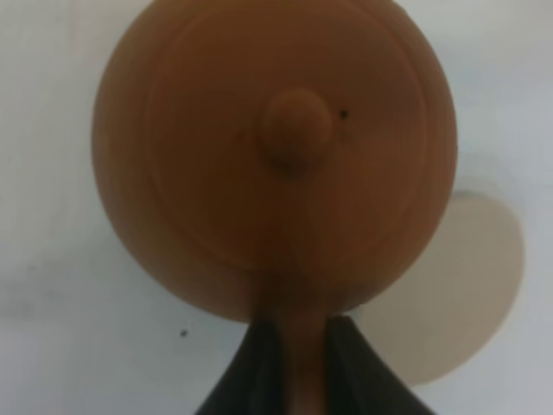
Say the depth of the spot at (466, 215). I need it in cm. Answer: Approximately 26.7 centimeters.
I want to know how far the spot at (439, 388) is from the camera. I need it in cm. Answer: About 31.4 centimeters.
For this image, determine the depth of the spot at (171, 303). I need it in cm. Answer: Depth: 21.1 centimeters.
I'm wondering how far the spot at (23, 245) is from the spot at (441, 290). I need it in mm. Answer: Straight line: 198 millimeters.
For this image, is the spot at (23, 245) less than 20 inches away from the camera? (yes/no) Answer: yes
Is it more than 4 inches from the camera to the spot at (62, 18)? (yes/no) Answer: yes
